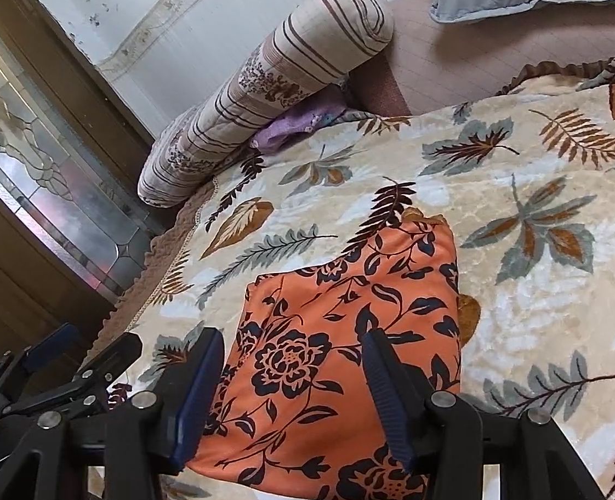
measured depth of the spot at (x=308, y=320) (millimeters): 319
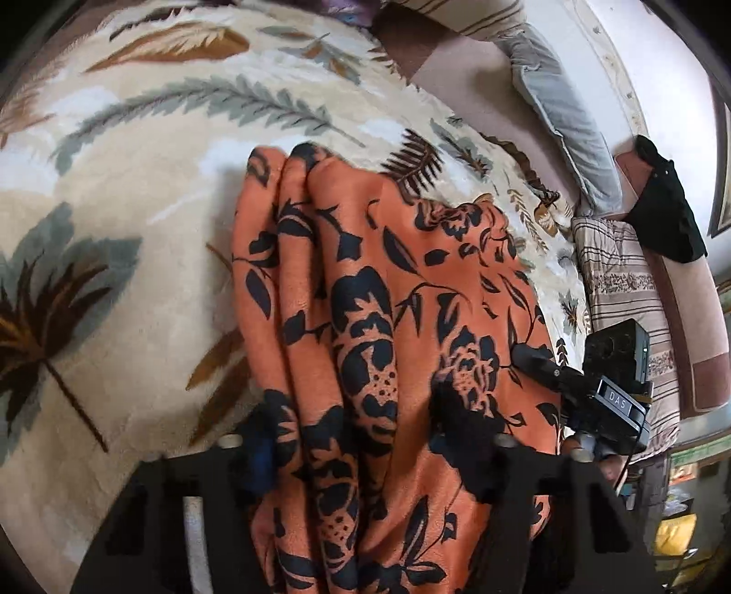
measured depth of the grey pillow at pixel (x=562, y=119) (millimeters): 353
